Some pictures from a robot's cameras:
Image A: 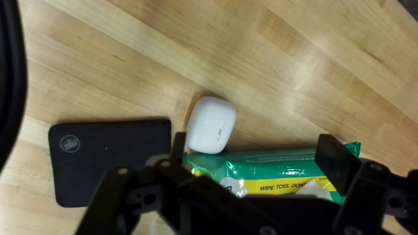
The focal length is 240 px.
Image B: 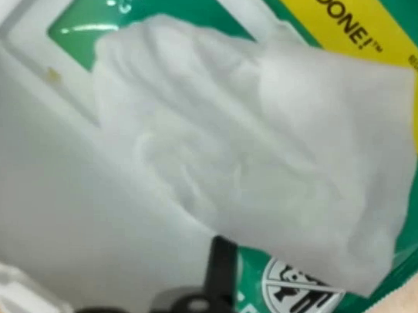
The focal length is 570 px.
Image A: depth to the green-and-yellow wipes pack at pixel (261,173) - 10 in
